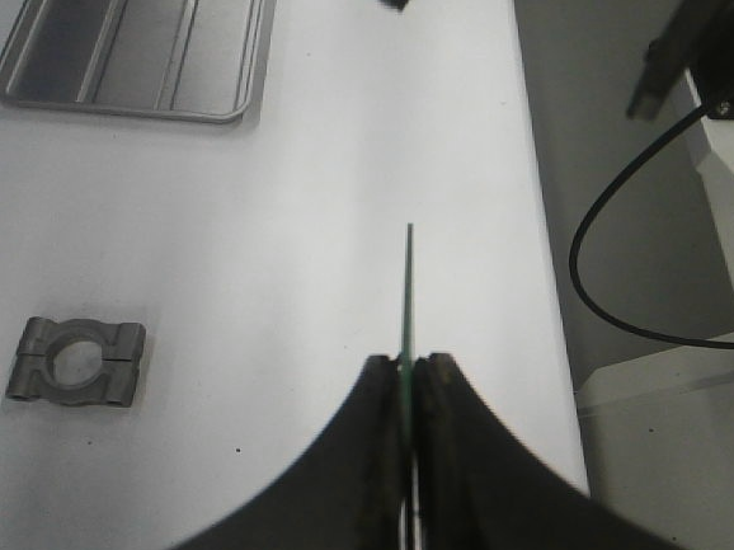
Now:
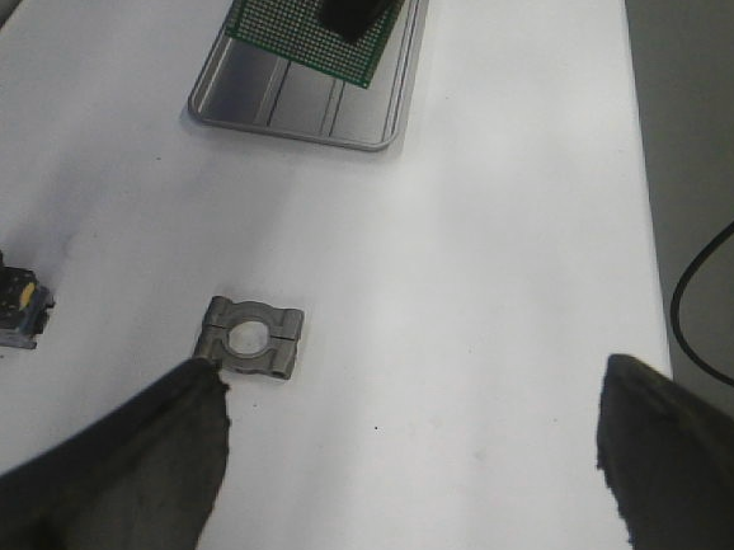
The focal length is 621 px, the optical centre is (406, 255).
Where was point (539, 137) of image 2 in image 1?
[414, 94]
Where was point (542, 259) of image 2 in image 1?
[422, 233]
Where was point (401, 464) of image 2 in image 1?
hidden
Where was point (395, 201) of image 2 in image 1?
[253, 180]
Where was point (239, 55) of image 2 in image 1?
[55, 18]
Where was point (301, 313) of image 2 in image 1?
[139, 326]
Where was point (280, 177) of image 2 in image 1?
[111, 163]
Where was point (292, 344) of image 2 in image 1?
[129, 366]
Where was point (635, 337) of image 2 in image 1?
[524, 310]
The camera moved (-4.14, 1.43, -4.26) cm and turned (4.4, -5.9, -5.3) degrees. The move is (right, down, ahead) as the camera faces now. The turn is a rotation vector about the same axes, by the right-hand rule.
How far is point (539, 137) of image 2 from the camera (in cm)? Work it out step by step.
In image 1: (414, 94)
Lens distortion: small
Without the rotation = (414, 94) rotated by (-4.4, 5.9, 5.3) degrees = (490, 147)
Parallax in x = 490 - 539 = -49 px
Pixels from centre = 490 - 406 = 84 px
Depth = (focal length * move right - pixels from centre * move ahead) / parallax = (621 * (-4.14) - 84 * (-4.26)) / (-49) = (-2570.94 - (-357.84)) / (-49) = -2213.1 / (-49) = 45.2 cm
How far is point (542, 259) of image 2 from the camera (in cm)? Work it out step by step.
In image 1: (422, 233)
Lens distortion: small
Without the rotation = (422, 233) rotated by (-4.4, 5.9, 5.3) degrees = (486, 285)
Parallax in x = 486 - 542 = -56 px
Pixels from centre = 486 - 406 = 80 px
Depth = (focal length * move right - pixels from centre * move ahead) / parallax = (621 * (-4.14) - 80 * (-4.26)) / (-56) = (-2570.94 - (-340.8)) / (-56) = -2230.14 / (-56) = 39.8 cm
